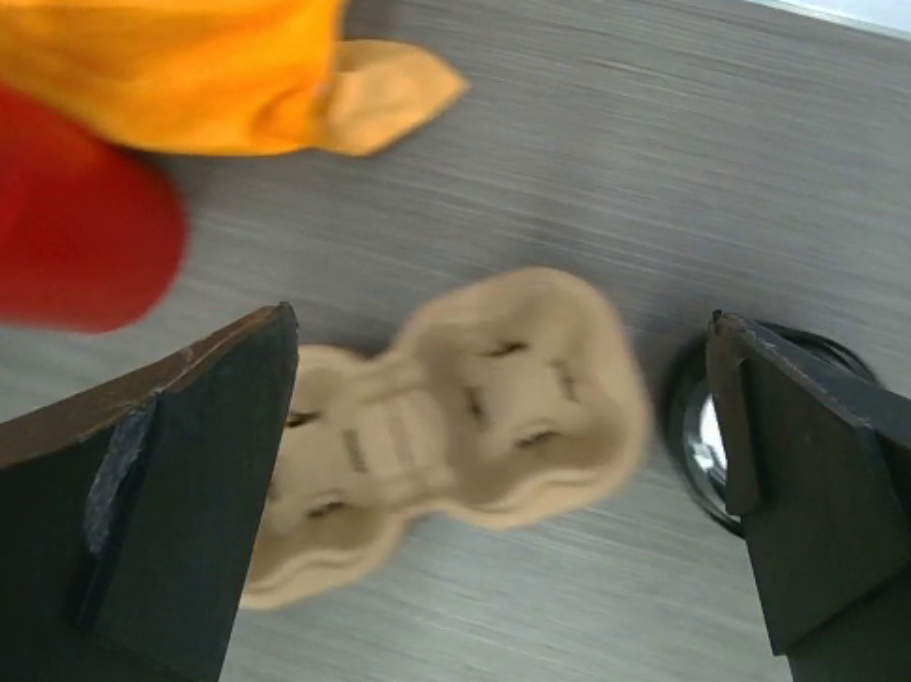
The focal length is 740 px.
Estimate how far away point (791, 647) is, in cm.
10.4
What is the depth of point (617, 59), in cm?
41.7
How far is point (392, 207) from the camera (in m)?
0.408
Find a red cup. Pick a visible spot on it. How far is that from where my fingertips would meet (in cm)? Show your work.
Where the fingertips would meet: at (497, 329), depth ≈ 14.9 cm
Red cup: at (68, 240), depth ≈ 31.7 cm
Ahead = object depth - fingertip depth = 31.7 - 14.9 = 16.8 cm
Right of the fingertips ≈ -19.0 cm
Down from the fingertips ≈ -1.8 cm
Total distance = sqrt(ahead^2 + right^2 + down^2) = sqrt(16.8^2 + (-19.0)^2 + (-1.8)^2) = 25.4 cm
